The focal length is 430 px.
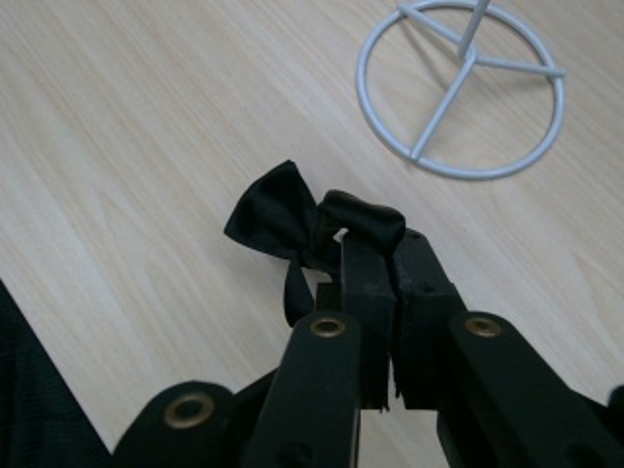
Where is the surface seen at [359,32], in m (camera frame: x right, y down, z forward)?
(0.033, -0.136, 0.283)

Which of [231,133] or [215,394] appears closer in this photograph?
[215,394]

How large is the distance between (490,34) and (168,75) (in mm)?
217

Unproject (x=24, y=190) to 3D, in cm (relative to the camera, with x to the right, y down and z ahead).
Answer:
(-16.1, -2.5, 24.9)

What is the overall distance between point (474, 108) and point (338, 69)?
92 mm

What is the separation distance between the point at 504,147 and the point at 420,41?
9.2cm

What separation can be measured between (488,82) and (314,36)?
0.391 feet

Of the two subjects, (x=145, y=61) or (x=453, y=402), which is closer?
(x=453, y=402)

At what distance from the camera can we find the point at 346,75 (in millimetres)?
273

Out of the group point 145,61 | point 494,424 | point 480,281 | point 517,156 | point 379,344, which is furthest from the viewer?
point 145,61

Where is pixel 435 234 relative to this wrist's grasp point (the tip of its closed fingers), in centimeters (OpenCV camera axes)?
(5.5, -0.6, 12.9)

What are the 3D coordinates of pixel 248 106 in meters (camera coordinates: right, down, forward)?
(-0.039, -0.079, 0.265)

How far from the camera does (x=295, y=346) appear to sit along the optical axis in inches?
2.68

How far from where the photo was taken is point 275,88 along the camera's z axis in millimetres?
269

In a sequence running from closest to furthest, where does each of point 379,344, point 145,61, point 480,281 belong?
point 379,344 < point 480,281 < point 145,61

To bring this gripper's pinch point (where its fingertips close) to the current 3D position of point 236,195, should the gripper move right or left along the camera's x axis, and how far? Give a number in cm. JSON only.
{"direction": "left", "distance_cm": 6.0}

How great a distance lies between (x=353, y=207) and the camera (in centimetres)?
10.7

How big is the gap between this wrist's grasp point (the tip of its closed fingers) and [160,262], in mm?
159

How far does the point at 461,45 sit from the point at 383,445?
220 millimetres

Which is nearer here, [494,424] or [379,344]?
[494,424]

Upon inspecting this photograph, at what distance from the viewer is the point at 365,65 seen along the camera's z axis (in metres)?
0.271

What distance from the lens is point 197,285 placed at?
0.760 feet

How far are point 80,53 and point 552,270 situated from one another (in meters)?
0.318

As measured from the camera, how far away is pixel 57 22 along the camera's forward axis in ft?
0.935

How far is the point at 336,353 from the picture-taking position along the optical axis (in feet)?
0.215

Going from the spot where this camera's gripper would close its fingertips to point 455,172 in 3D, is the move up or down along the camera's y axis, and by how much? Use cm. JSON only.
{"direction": "up", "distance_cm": 4.3}

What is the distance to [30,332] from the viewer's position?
0.256 meters
